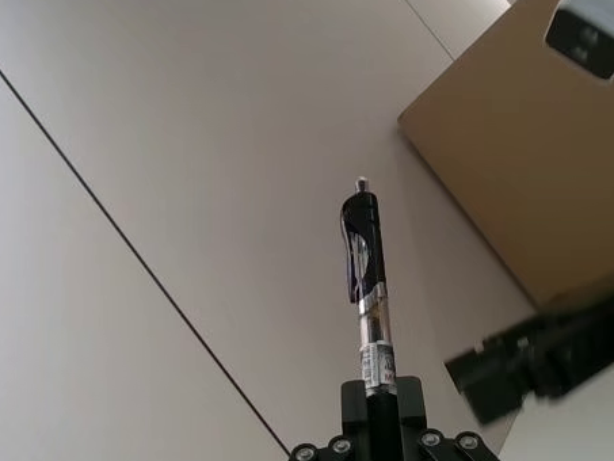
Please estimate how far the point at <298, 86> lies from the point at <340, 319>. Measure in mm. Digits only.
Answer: 369
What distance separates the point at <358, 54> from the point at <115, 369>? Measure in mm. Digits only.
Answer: 660
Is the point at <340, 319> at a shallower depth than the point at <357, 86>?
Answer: Yes.
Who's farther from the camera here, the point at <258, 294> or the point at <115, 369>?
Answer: point at <258, 294>
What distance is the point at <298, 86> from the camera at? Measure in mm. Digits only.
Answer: 831
